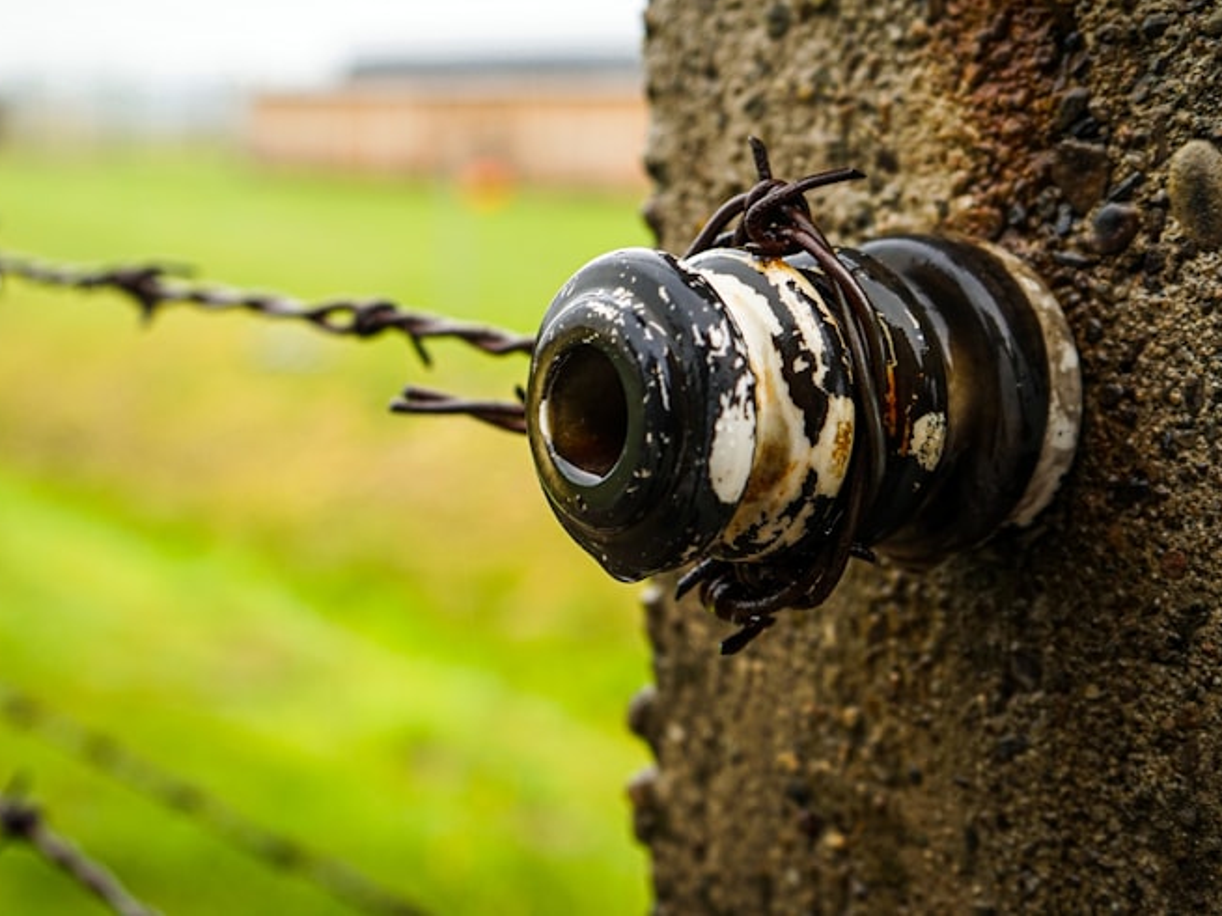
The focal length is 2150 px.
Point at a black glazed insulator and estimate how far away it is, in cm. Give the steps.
Pixel: (788, 405)
Edge pixels: (530, 428), (1079, 387)
Size in the image = √((1079 − 530)² + (428 − 387)²) = 551 px
Physical size ≈ 8.5 cm
Depth = focal length × physical size ÷ size in the image = 2150 × 8.5 ÷ 551 = 33.2 cm
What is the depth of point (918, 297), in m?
0.351
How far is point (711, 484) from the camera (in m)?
0.317
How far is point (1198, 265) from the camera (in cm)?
34.6
